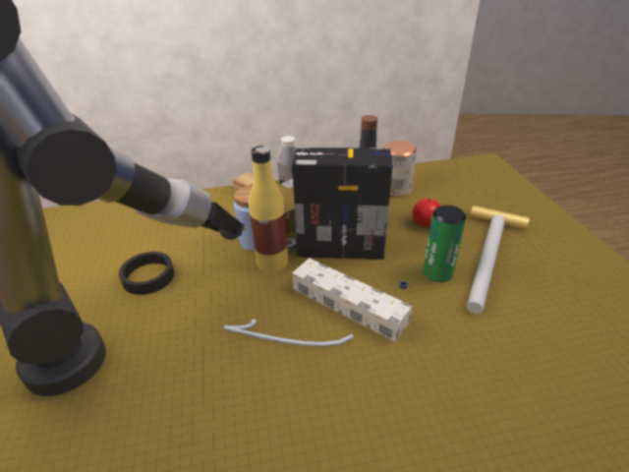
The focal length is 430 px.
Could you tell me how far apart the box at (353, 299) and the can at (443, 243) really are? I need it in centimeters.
17.6 cm
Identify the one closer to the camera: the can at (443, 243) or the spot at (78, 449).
The spot at (78, 449)
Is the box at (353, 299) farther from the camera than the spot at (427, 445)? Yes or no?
Yes
